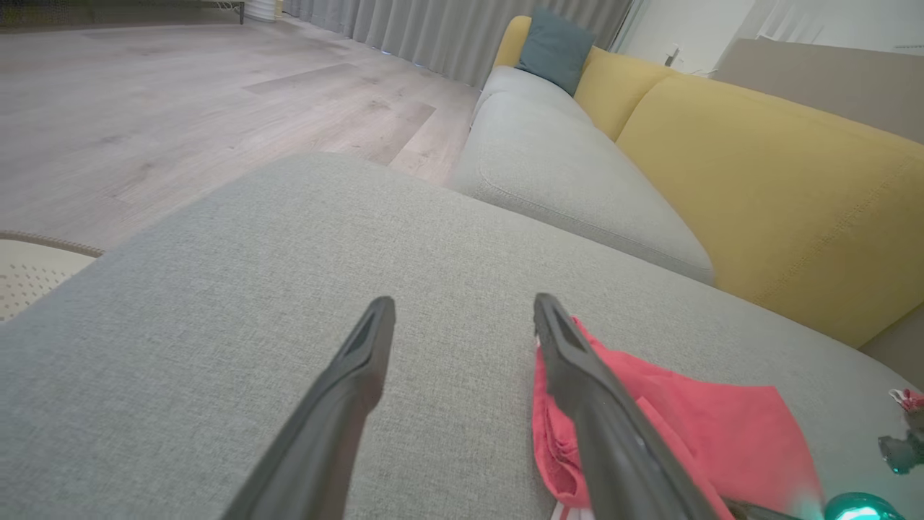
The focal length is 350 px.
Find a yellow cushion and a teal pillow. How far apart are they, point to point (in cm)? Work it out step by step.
Yellow cushion: at (790, 185), depth ~ 66.8 cm
Teal pillow: at (559, 42), depth ~ 240.2 cm
Gap across the image ~ 144.1 cm
Depth gap = 240.2 - 66.8 = 173.4 cm
Straight-line distance = sqrt(gap across the image**2 + depth gap**2) = sqrt(144.1**2 + 173.4**2) = 225.5 cm
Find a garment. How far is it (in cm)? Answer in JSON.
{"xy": [726, 427], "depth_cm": 22.9}
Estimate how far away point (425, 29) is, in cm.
321.4
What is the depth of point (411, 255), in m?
0.319
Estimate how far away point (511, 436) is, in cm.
21.7
